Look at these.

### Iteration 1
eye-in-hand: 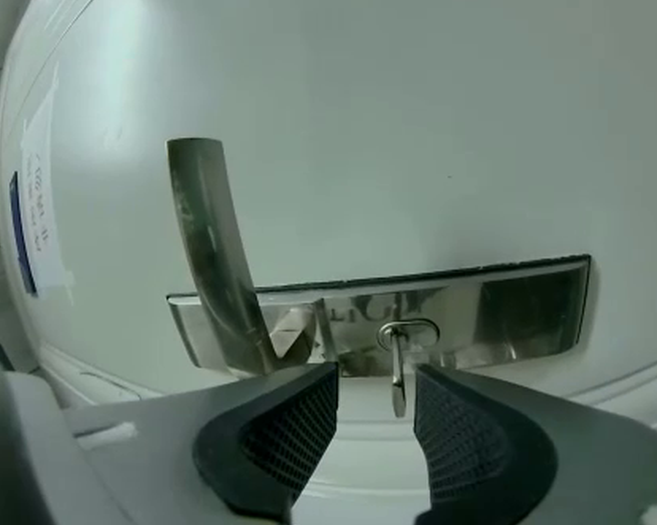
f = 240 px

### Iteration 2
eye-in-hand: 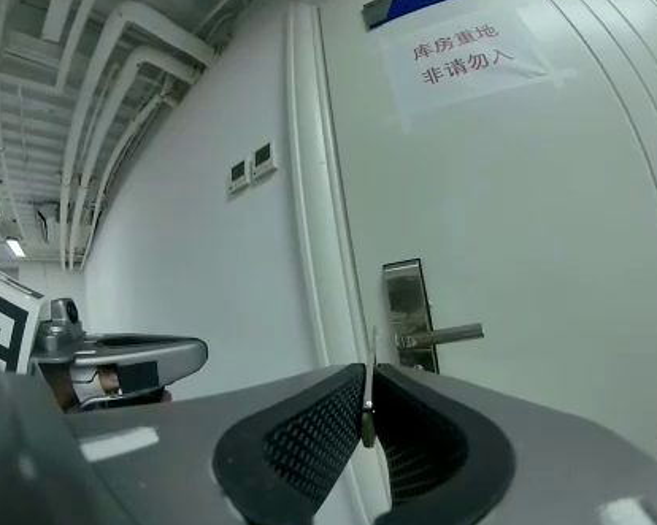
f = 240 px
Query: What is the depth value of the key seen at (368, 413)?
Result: 9.9 centimeters
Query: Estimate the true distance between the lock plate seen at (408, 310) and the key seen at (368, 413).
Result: 30.5 centimeters
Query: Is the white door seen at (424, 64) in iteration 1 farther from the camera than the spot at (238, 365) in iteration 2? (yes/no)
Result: No
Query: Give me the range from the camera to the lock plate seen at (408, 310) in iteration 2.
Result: 38.1 centimeters
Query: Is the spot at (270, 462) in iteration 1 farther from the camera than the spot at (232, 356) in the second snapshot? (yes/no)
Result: No
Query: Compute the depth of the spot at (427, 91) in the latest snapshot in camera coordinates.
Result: 36.7 centimeters
